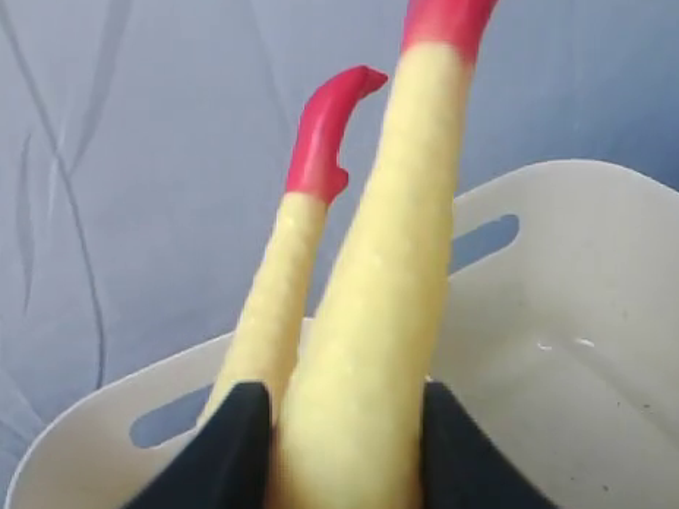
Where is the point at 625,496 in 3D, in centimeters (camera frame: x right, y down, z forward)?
(16.5, 13.9, 42.3)

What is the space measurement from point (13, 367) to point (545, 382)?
1.179ft

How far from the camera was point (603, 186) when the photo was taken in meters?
0.431

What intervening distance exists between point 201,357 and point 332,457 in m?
0.285

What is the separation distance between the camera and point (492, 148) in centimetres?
60.5

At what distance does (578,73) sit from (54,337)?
462 millimetres

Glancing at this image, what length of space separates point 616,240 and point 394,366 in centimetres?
38.4

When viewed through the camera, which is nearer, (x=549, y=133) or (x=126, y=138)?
(x=126, y=138)

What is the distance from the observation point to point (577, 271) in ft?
1.562

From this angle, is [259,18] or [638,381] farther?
[638,381]

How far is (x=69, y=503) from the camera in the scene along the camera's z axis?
339 millimetres

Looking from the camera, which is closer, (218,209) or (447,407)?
(447,407)

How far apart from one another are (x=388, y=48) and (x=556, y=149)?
229mm

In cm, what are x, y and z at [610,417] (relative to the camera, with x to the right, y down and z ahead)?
(17.2, 10.3, 46.3)

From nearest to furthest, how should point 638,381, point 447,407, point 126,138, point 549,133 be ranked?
point 447,407 < point 126,138 < point 638,381 < point 549,133

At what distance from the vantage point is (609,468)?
1.433ft

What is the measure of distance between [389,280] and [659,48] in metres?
0.629

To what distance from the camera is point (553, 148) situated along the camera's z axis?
2.116 feet

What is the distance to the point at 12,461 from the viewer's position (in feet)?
1.782

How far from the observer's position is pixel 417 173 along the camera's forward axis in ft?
0.368

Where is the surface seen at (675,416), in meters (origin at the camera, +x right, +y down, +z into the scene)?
(0.206, 0.099, 0.450)

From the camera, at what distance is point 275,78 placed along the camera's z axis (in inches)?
18.15

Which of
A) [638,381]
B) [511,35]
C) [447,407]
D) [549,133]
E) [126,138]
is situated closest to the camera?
[447,407]
